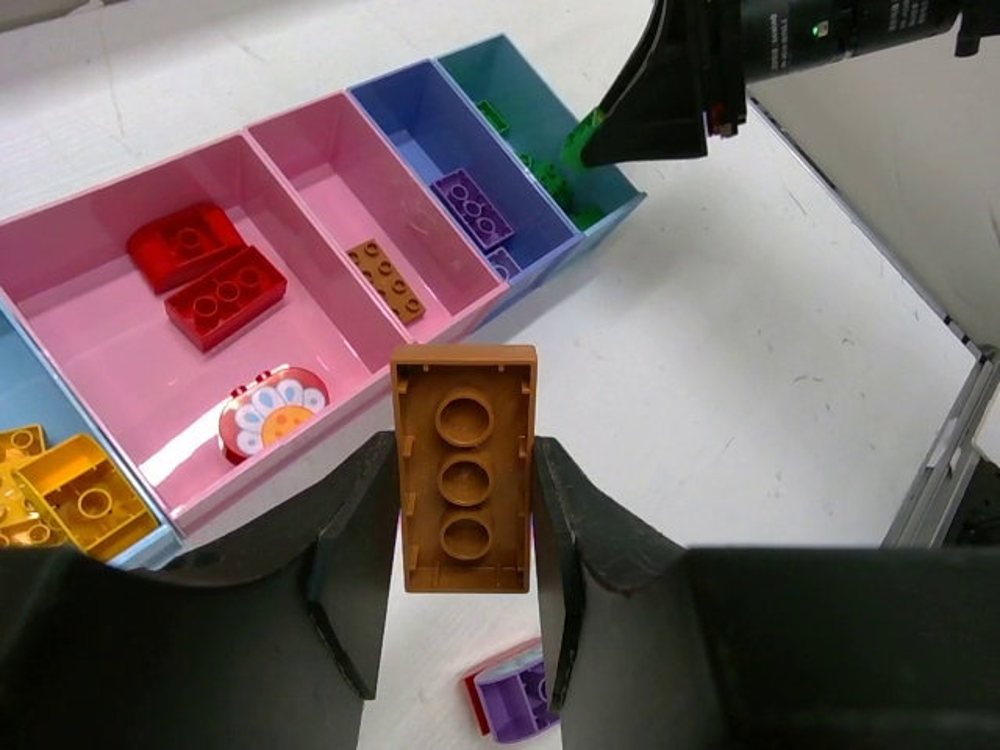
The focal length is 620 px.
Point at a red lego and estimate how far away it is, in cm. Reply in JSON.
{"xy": [244, 285], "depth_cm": 36.9}
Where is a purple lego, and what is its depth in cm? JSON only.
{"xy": [488, 227], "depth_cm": 45.7}
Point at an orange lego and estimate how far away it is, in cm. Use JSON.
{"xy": [463, 399], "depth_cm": 13.9}
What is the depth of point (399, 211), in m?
0.416
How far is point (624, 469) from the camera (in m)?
0.451
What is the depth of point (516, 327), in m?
0.460
